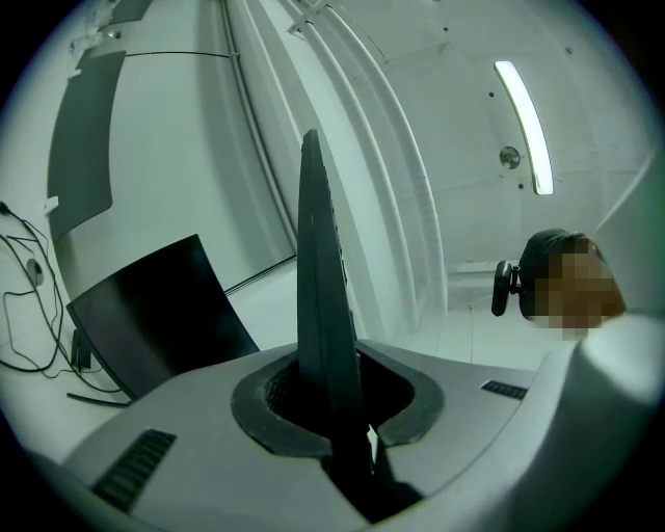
Query: Distance between the surface at (x=222, y=157) and the surface at (x=254, y=183) please
In m, please.
Result: roughly 0.225m
Query: What's the distance from my viewpoint to the surface at (x=254, y=183) in m?
Result: roughly 0.781m
Query: how far away is the surface at (x=255, y=340) from the camera in this shot
In m, please.
Result: roughly 0.591m
Query: Let me know whether the surface at (x=234, y=212) is farther from the camera than 1m. Yes or no?
Result: no
Query: Need depth of the surface at (x=256, y=291) from the camera. In m, please.
Result: roughly 0.649m
Query: Give me the direct distance from the surface at (x=218, y=213) to the surface at (x=234, y=212). In m, please.
Result: roughly 0.081m
Query: what is distance between the surface at (x=225, y=197) and the surface at (x=255, y=340)
In m, please.
Result: roughly 0.697m
